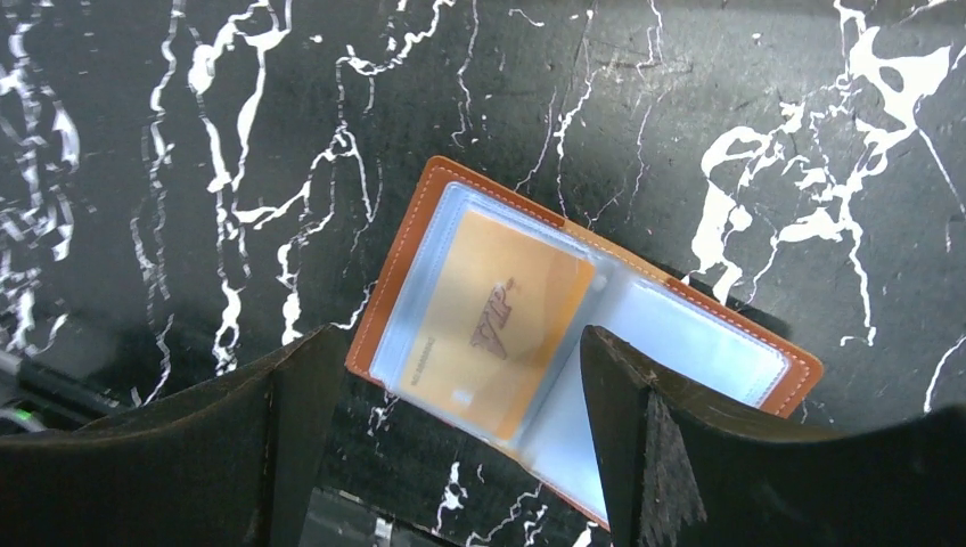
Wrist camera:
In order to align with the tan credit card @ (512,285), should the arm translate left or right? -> Right
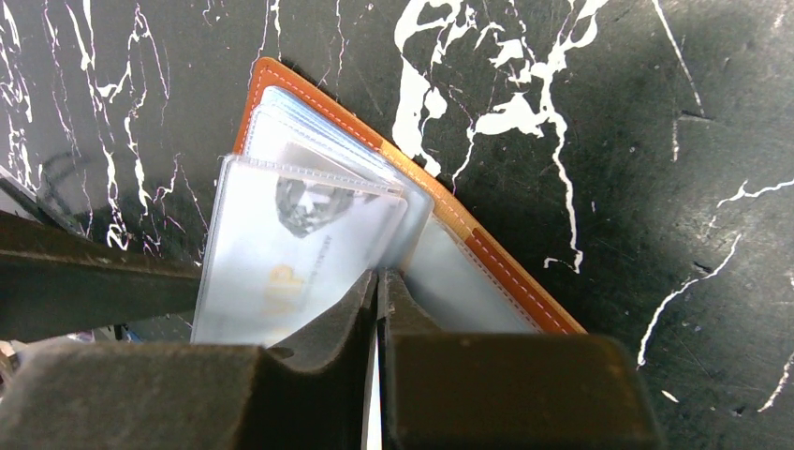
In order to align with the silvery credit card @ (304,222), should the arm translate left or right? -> Left
